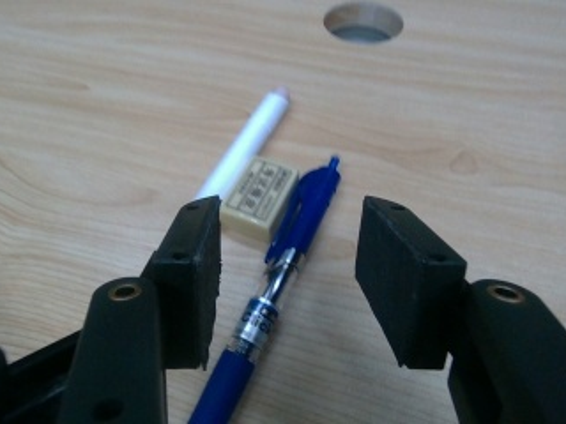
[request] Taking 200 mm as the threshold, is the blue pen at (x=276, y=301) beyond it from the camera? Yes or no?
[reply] No.
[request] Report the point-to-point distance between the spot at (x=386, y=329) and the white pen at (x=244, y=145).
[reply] 110 mm.
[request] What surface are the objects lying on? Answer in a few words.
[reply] A light wood-grain tabletop
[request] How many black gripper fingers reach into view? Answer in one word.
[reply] Two
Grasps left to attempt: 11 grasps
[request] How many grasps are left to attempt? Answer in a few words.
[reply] 11 grasps
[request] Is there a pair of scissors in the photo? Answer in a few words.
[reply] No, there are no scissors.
